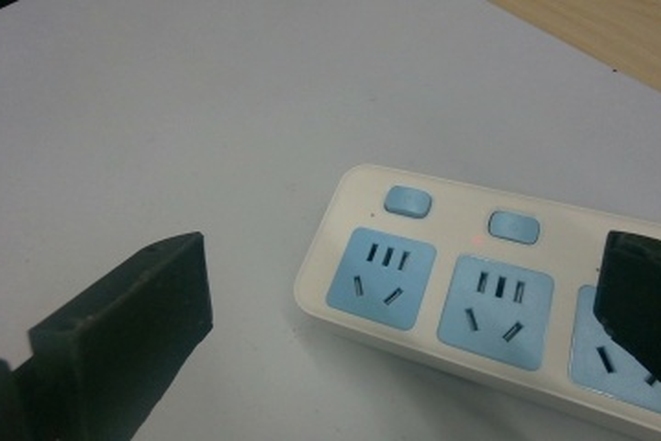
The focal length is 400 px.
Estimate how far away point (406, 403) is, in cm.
15.2
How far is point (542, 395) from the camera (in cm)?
12.6
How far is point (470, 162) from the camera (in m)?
0.204
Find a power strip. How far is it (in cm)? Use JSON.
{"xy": [492, 304], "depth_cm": 13.8}
